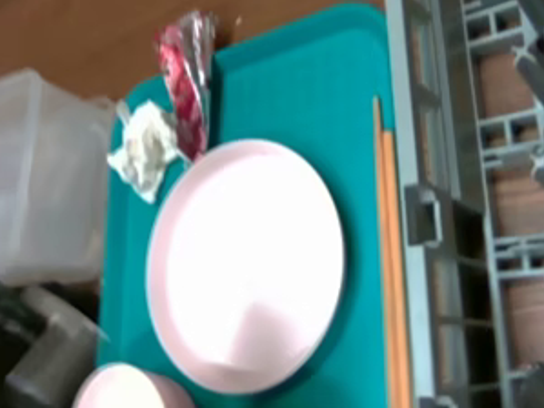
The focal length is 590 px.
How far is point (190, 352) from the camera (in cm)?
46.1
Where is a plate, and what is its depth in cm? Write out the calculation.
Pixel: (246, 252)
Edge pixels: (245, 141), (245, 392)
Span in the image = 392 − 141 = 251 px
Physical span ≈ 18.5 cm
Depth = focal length × physical span / span in the image = 590 × 18.5 / 251 = 43.5 cm
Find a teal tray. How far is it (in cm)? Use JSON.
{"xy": [299, 79], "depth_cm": 46.4}
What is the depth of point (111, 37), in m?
0.65
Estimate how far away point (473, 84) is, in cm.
35.9
